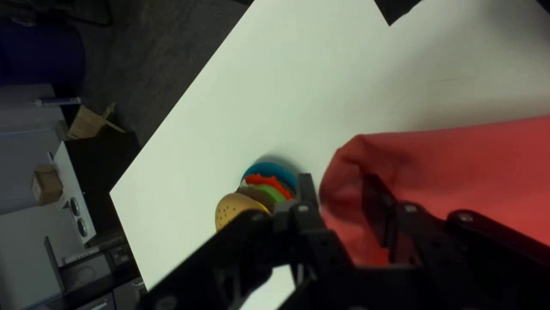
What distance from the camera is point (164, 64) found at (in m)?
1.851

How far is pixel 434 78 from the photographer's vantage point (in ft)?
0.693

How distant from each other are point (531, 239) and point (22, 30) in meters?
2.986

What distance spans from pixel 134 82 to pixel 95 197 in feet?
2.634

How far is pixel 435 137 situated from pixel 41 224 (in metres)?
3.151

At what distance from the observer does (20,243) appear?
2.440 meters

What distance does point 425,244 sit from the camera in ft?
0.318

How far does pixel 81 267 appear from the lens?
7.627ft

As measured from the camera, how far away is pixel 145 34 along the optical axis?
191.9 cm

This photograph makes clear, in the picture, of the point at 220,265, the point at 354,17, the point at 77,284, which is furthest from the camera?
the point at 77,284

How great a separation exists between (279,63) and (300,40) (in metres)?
0.030

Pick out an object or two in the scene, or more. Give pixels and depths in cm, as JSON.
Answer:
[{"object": "brown box", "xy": [47, 185], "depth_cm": 224.1}]

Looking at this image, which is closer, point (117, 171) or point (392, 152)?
point (392, 152)

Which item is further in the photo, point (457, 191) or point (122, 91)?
point (122, 91)

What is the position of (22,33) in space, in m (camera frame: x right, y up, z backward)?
(-1.800, 0.866, -2.233)

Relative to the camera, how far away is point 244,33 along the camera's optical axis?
315 millimetres

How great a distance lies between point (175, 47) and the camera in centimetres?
174.7

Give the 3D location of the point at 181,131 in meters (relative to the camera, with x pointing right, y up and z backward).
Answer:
(-0.128, 0.033, -0.425)
